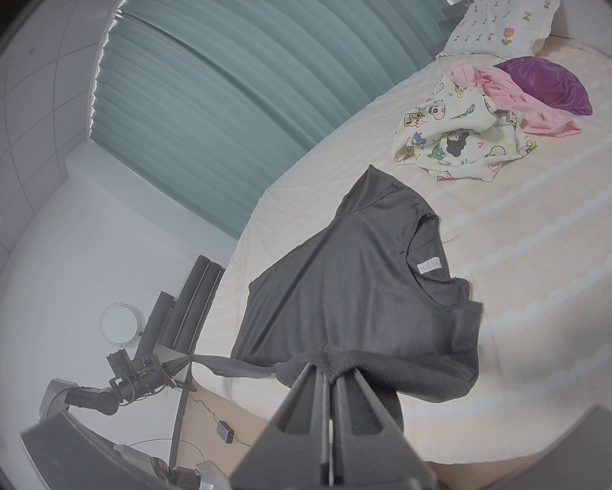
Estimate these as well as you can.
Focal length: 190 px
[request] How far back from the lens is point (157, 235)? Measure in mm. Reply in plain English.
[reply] Relative to the camera, point (157, 235) sits at a depth of 2094mm.
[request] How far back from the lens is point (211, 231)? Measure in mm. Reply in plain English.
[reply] Relative to the camera, point (211, 231) sits at a depth of 2598mm.
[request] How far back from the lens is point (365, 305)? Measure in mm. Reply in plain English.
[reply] Relative to the camera, point (365, 305) sits at a depth of 275mm.
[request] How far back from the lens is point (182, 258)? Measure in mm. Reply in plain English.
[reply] Relative to the camera, point (182, 258) sits at a depth of 2267mm.
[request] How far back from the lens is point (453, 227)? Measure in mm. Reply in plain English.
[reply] Relative to the camera, point (453, 227) sits at a depth of 236mm.
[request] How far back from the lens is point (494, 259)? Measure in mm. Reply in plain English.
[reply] Relative to the camera, point (494, 259) sits at a depth of 168mm.
